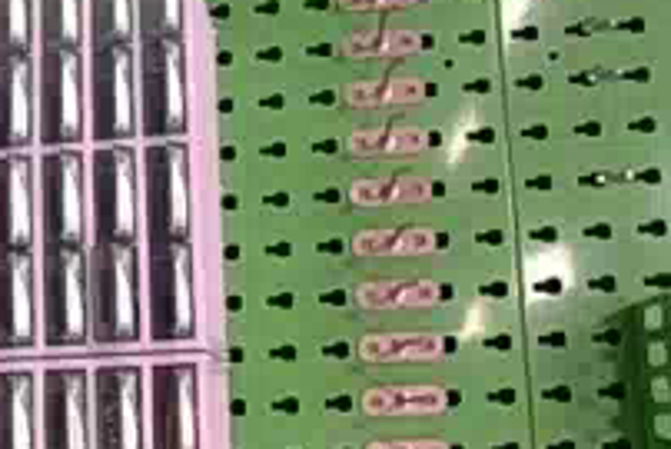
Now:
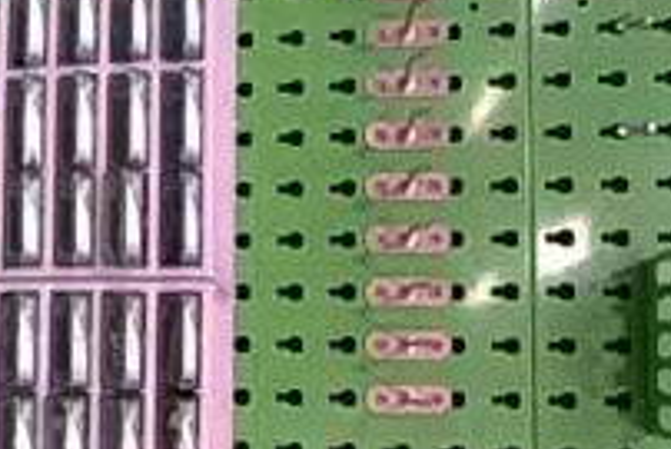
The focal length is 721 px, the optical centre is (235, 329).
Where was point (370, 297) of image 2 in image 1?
[363, 354]
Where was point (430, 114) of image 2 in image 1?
[412, 170]
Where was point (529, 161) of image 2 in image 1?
[512, 211]
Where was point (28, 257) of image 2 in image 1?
[20, 337]
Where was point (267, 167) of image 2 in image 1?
[254, 230]
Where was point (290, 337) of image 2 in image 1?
[285, 398]
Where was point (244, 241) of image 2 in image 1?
[234, 303]
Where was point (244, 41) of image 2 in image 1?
[224, 107]
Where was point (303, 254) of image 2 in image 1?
[294, 314]
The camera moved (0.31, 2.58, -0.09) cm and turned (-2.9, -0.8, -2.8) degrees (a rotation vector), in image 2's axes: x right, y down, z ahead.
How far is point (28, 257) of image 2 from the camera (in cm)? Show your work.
In image 1: (20, 337)
Lens distortion: small
With the camera's turn undone = (20, 337) rotated by (2.9, 0.8, 2.8) degrees = (31, 290)
Shift in y = 290 - 257 = 33 px
Pixels from centre = 290 - 329 = -39 px
Depth = (focal length * move down - pixels from centre * move ahead) / shift = (721 * 2.58 - (-39) * (-0.09)) / 33 = (1860.18 - 3.51) / 33 = 1856.67 / 33 = 56.3 cm
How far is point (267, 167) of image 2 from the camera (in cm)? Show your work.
In image 1: (254, 230)
Lens distortion: small
With the camera's turn undone = (254, 230) rotated by (2.9, 0.8, 2.8) degrees = (270, 194)
Shift in y = 194 - 167 = 27 px
Pixels from centre = 194 - 329 = -135 px
Depth = (focal length * move down - pixels from centre * move ahead) / shift = (721 * 2.58 - (-135) * (-0.09)) / 27 = (1860.18 - 12.15) / 27 = 1848.03 / 27 = 68.4 cm
